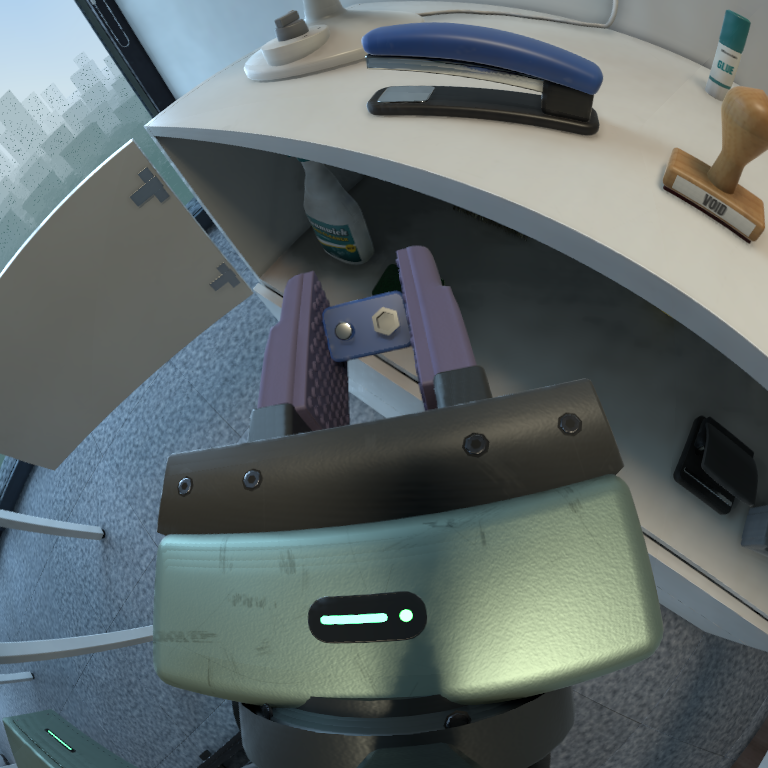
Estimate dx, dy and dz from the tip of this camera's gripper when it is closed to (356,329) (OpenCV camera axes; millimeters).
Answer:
(-3, 13, -17)

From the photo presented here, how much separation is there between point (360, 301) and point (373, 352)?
16mm

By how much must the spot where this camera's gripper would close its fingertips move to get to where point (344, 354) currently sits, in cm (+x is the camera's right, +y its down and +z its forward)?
(-0.7, 2.0, -1.5)

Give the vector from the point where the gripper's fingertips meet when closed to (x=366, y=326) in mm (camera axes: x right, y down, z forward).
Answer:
(0, 12, -17)

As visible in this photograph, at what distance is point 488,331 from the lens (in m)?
0.51

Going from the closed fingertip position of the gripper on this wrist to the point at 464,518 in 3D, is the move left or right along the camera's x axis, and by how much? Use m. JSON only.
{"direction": "right", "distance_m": 0.018}

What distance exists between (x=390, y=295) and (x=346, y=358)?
23 millimetres

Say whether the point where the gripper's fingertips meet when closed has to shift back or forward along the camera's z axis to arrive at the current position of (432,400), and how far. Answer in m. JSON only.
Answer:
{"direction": "back", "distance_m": 0.041}

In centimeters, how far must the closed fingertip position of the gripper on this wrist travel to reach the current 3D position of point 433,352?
5.2

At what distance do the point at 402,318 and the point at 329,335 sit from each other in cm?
2.3

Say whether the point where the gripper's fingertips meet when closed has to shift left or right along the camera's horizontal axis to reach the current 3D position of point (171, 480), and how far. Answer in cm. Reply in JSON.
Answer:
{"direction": "left", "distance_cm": 4.3}

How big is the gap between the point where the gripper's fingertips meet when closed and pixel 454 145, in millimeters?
119

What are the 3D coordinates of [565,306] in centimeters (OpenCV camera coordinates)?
(27.2, -11.6, 50.4)

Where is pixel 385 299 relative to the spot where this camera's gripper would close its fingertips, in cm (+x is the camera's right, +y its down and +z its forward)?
(0.6, 0.4, -1.9)

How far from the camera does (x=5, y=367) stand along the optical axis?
1.267 feet

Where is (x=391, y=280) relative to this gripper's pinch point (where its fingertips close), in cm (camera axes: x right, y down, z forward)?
(1.7, -12.5, 41.0)

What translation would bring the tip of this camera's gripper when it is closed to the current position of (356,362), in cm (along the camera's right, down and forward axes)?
(-3.8, -0.5, 46.2)

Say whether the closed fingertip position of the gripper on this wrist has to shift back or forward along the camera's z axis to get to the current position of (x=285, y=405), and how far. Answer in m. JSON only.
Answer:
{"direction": "back", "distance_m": 0.044}

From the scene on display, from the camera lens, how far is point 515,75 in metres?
0.15

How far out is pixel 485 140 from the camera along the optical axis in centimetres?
17.1
